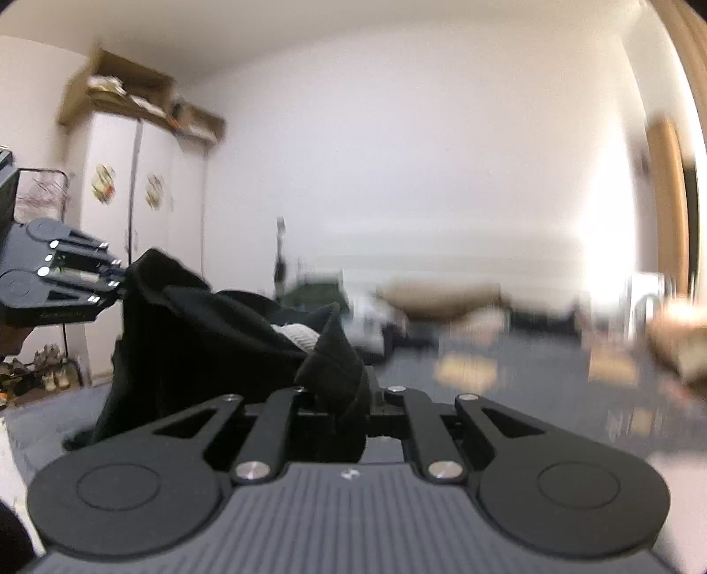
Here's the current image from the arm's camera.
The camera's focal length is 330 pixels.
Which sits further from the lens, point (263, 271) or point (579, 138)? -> Point (263, 271).
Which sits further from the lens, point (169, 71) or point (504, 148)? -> Point (169, 71).
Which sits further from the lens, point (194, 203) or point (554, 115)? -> Point (194, 203).
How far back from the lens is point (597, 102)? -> 1.45 metres.
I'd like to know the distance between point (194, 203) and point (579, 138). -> 2.95 metres.
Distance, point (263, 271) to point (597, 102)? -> 2.78 metres.
